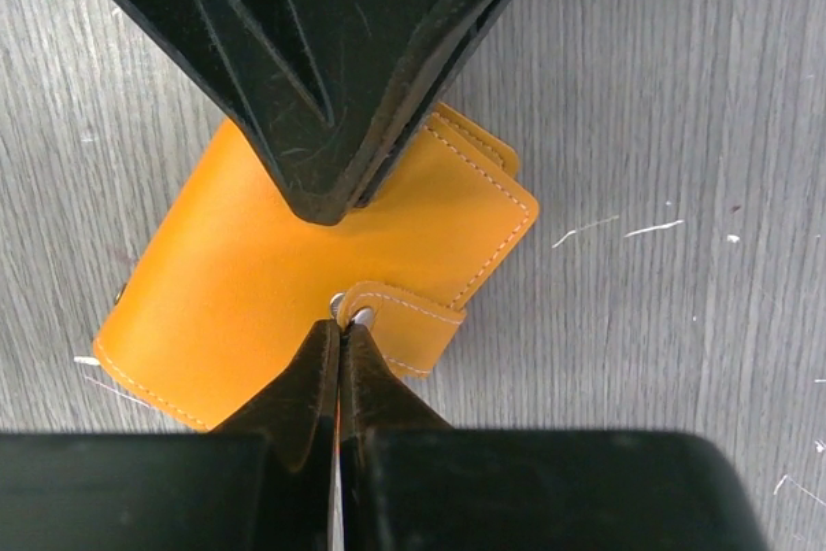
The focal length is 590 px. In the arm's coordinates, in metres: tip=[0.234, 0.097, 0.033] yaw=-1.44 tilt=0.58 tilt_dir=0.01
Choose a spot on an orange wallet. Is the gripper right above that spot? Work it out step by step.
Orange wallet: pixel (241, 273)
Spot straight below the gripper: (331, 299)
Gap right in the image ≈ -0.023 m
Gap up in the image ≈ 0.016 m
Image right, in the arm's axes = (cos(yaw), sin(yaw)) = (cos(-1.44), sin(-1.44)) = (0.130, -0.991)
Image up, in the arm's axes = (-sin(yaw), cos(yaw)) = (0.991, 0.130)
Move = gap right * image right + gap up * image up = -0.023 * (0.130, -0.991) + 0.016 * (0.991, 0.130) = (0.013, 0.025) m
Goal = tip + move = (0.234, 0.097) + (0.013, 0.025) = (0.247, 0.122) m
Length of the move = sqrt(0.013^2 + 0.025^2) = 0.028 m
Lined up (within 0.02 m)? 0.028 >= 0.02, so no
